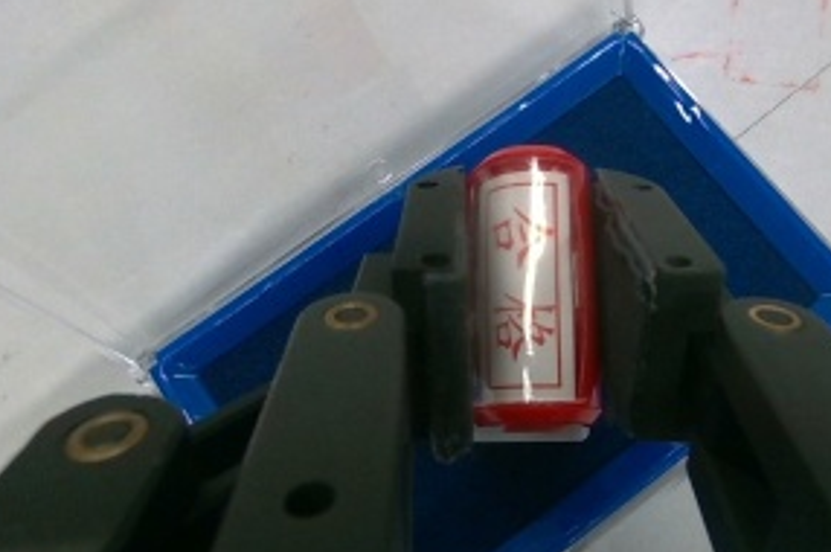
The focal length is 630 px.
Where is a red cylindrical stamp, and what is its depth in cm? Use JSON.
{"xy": [530, 184], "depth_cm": 9.7}
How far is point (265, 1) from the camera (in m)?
0.172
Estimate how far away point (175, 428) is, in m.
0.065
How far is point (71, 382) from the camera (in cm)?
15.2
